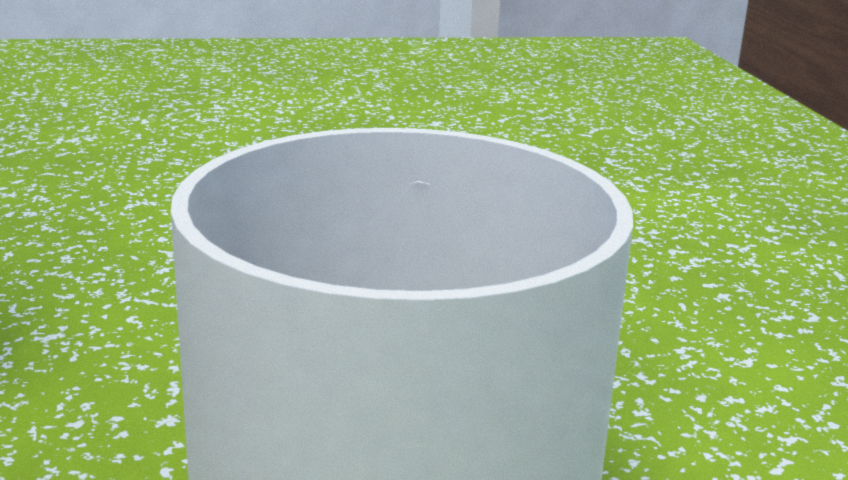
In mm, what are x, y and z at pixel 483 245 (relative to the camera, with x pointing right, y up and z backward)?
(14, -1, -251)

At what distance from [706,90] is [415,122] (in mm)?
186

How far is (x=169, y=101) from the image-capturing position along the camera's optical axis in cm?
55.2

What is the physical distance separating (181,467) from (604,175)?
0.265m

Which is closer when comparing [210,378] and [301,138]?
[210,378]

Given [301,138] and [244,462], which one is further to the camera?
[301,138]

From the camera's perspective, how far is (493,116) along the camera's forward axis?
0.548 metres

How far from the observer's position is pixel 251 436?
0.185m

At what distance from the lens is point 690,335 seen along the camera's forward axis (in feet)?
1.100

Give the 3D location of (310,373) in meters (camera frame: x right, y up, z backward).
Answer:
(-0.019, -0.022, -0.174)

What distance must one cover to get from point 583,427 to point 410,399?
0.040m

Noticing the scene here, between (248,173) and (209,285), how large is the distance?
54mm

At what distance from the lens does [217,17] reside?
233.7 centimetres

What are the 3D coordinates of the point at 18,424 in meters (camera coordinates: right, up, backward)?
(-0.107, -0.048, -0.277)

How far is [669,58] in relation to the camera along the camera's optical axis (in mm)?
679

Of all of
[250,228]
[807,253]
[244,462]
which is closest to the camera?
[244,462]

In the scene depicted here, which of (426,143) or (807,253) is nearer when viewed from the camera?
(426,143)

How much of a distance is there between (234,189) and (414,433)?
77 mm

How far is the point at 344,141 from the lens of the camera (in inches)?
9.55

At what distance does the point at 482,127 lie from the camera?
1.737ft

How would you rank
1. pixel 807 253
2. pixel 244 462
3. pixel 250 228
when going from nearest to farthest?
pixel 244 462, pixel 250 228, pixel 807 253

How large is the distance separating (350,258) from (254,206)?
3.1 centimetres

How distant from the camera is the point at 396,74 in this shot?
618mm
